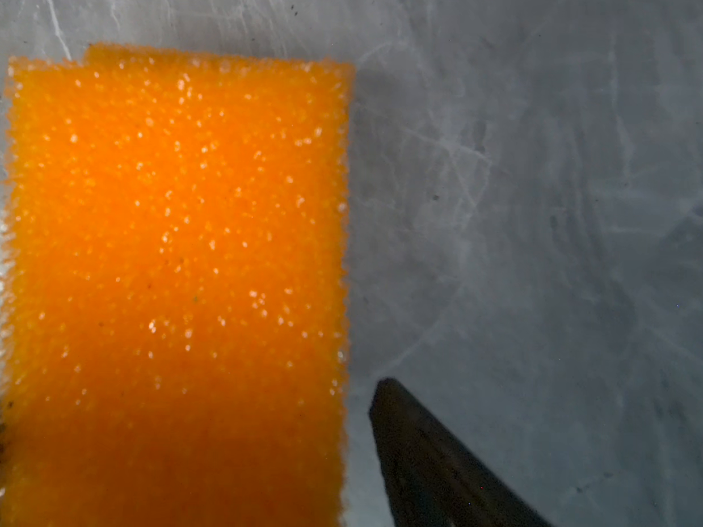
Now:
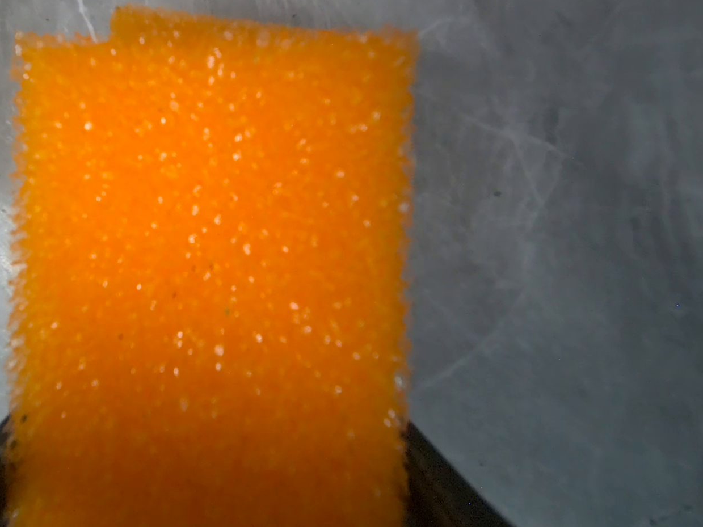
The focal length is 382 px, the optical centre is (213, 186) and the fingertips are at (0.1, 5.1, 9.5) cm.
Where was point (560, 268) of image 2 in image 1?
[492, 262]
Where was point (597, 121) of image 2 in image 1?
[518, 132]
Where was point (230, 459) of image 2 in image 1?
[198, 430]
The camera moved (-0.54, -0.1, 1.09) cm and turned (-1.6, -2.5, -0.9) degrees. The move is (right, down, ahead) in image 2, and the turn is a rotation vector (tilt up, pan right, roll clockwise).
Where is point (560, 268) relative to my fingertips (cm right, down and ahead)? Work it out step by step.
Same point in image 1: (492, 262)
Lens distortion: small
With the camera's turn undone = (492, 262) rotated by (1.6, 2.5, 0.9) degrees = (516, 258)
Disparity in x = 516 - 560 = -44 px
Pixels from centre = 516 - 213 = 303 px
Depth = (focal length * move right - pixels from centre * move ahead) / disparity = (382 * (-0.54) - 303 * 1.09) / (-44) = (-206.28 - 330.27) / (-44) = -536.55 / (-44) = 12.2 cm
Right of the camera = (x - centre x) * depth / focal length = (560 - 213) * 12.2 / 382 = 11.1 cm
Down from the camera = (y - centre y) * depth / focal length = (268 - 186) * 12.2 / 382 = 2.6 cm
Offset = (right, down, depth) - fingertips = (11.1, 2.6, 12.2) - (0.1, 5.1, 9.5) = (11.0, -2.5, 2.7) cm
Between the fingers? no
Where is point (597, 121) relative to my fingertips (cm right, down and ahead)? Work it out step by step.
Same point in image 1: (518, 132)
Lens distortion: small
With the camera's turn undone = (518, 132) rotated by (1.6, 2.5, 0.9) degrees = (549, 124)
Disparity in x = 549 - 597 = -48 px
Pixels from centre = 549 - 213 = 336 px
Depth = (focal length * move right - pixels from centre * move ahead) / disparity = (382 * (-0.54) - 336 * 1.09) / (-48) = (-206.28 - 366.24) / (-48) = -572.52 / (-48) = 11.9 cm
Right of the camera = (x - centre x) * depth / focal length = (597 - 213) * 11.9 / 382 = 12.0 cm
Down from the camera = (y - centre y) * depth / focal length = (121 - 186) * 11.9 / 382 = -2.0 cm
Offset = (right, down, depth) - fingertips = (12.0, -2.0, 11.9) - (0.1, 5.1, 9.5) = (11.9, -7.1, 2.4) cm
Between the fingers? no
